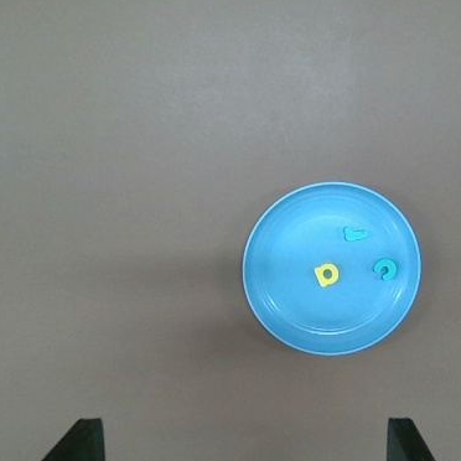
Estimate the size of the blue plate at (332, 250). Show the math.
Real size ~ 19.8 cm
Edges: (243, 268), (420, 268)
Size in the image = 420 - 243 = 177 px
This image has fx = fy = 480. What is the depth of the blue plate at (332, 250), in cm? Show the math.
Distance from the camera = focal length * real size / size in the image = 480 * 19.8 / 177 = 53.7 cm
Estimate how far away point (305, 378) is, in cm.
58.2
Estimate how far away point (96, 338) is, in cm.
57.1
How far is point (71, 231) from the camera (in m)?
0.547
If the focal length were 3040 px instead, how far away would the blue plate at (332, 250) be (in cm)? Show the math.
Distance from the camera = focal length * real size / size in the image = 3040 * 19.8 / 177 = 340.1 cm
